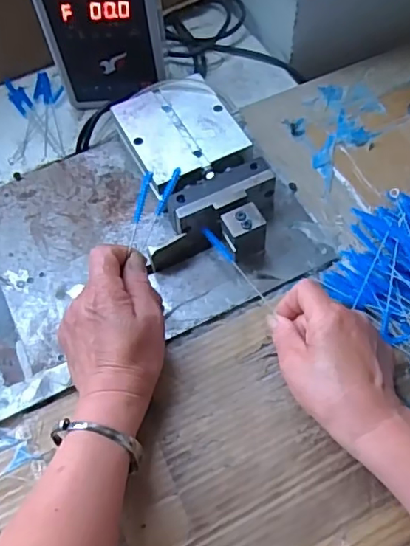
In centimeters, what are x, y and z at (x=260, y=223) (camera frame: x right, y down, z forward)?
(4.6, -4.1, 45.7)

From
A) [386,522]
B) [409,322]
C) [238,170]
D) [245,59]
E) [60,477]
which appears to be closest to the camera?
[60,477]

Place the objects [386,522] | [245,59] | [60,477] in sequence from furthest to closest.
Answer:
[245,59] > [386,522] > [60,477]

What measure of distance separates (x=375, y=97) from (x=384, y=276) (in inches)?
9.11

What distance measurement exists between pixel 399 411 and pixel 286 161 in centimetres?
27.7

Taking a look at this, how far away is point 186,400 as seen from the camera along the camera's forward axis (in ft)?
1.403

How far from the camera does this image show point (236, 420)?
41.9cm

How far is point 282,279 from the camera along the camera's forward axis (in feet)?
1.549

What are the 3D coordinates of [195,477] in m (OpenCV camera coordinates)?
(-0.007, 0.150, 0.398)

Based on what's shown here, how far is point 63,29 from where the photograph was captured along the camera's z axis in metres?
0.518

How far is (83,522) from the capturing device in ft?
0.995

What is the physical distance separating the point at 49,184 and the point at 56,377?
200mm

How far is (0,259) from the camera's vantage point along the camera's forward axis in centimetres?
49.9

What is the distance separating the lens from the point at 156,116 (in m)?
0.522

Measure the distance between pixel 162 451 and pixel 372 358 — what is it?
0.169 metres

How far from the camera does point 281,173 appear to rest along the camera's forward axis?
20.94 inches

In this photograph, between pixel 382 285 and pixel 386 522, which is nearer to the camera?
pixel 386 522

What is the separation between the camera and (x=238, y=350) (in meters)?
0.445

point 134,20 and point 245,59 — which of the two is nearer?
point 134,20

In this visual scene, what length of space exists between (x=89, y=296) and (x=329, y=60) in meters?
0.396

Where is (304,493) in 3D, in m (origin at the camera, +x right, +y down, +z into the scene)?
(0.072, 0.159, 0.391)

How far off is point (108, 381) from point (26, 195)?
23.5 cm

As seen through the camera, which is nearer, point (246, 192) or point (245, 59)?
point (246, 192)
